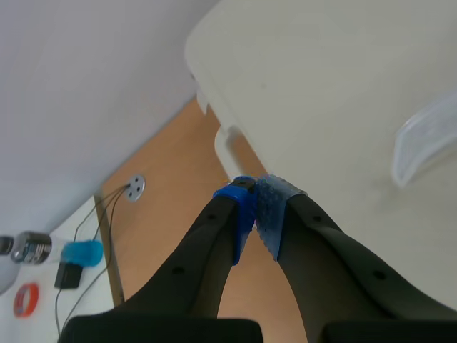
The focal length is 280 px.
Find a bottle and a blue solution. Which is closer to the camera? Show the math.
Bottle: pixel (32, 248), depth ≈ 58.5 cm
Blue solution: pixel (86, 253), depth ≈ 70.3 cm
Comparison: 58.5 < 70.3
Closer: bottle
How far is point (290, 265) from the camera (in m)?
0.102
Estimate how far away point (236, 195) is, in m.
0.108
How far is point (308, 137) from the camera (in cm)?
29.1
